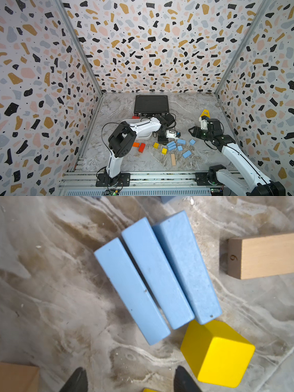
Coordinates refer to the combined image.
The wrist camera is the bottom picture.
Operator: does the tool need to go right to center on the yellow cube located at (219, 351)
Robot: Yes
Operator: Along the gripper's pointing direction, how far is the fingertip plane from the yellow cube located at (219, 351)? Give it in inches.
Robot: 0.4 inches
